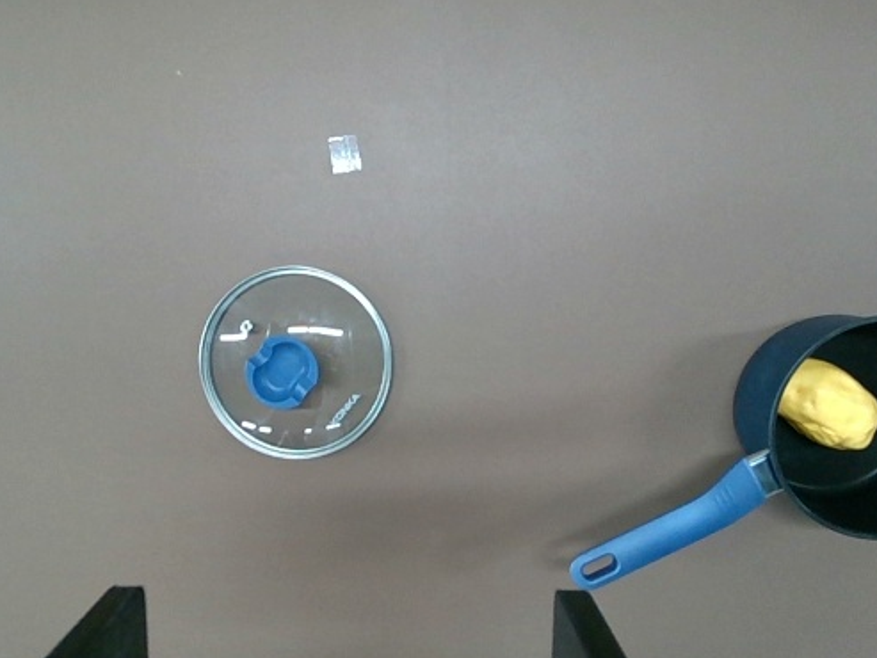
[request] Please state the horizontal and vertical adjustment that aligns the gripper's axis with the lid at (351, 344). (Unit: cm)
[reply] 3.1 centimetres to the left, 2.1 centimetres up
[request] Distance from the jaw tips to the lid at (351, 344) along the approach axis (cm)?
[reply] around 44.8 centimetres
